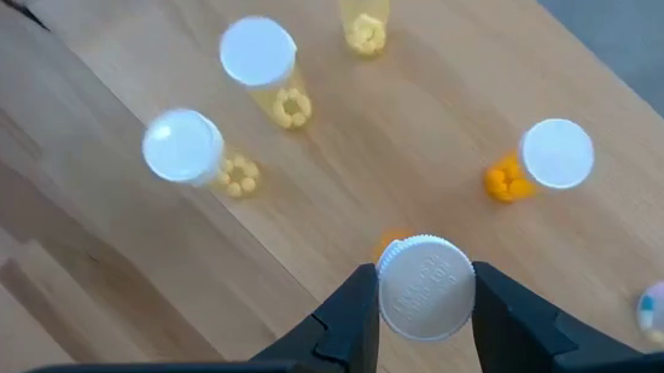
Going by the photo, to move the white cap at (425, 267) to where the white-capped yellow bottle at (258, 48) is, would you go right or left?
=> left
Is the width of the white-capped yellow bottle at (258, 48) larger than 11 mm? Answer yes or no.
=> yes
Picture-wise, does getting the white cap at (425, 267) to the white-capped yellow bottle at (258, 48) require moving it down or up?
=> up
